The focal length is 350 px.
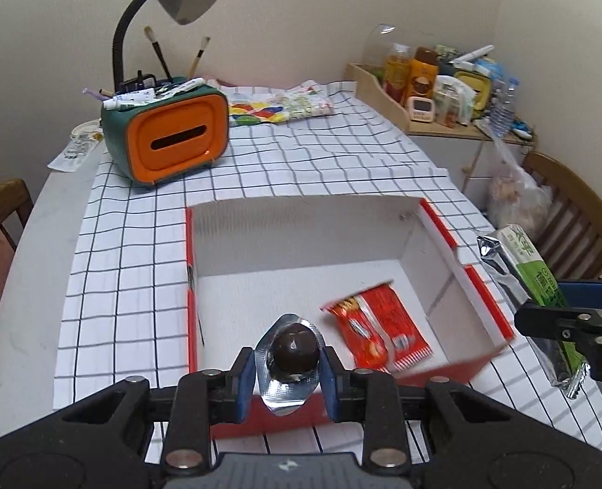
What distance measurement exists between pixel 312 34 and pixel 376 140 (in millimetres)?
404

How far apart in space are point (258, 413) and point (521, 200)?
98.3cm

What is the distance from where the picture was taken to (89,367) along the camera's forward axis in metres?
0.31

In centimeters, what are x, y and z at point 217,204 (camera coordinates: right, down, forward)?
(-8.8, -4.3, 36.1)

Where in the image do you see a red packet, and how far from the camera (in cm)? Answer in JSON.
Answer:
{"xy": [378, 330], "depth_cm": 35.1}

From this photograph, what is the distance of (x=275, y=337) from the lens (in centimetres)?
15.4

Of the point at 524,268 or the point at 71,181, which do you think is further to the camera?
the point at 71,181

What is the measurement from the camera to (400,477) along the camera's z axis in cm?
5.2

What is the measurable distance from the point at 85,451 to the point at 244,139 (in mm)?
702

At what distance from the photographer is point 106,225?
467 mm

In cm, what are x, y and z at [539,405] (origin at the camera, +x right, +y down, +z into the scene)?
(30.2, 19.3, 32.6)

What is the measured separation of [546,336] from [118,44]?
847mm

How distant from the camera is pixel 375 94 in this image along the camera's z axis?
2.849 ft

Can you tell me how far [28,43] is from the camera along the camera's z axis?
58.0 centimetres

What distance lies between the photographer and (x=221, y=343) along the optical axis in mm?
356

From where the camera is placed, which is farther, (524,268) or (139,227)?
(139,227)

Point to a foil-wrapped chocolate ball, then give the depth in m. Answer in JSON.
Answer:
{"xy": [295, 351], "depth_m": 0.148}

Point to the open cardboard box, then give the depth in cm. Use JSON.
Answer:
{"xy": [440, 237], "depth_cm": 37.8}

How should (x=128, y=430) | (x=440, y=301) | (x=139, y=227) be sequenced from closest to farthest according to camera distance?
1. (x=128, y=430)
2. (x=440, y=301)
3. (x=139, y=227)

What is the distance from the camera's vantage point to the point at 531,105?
0.95 metres
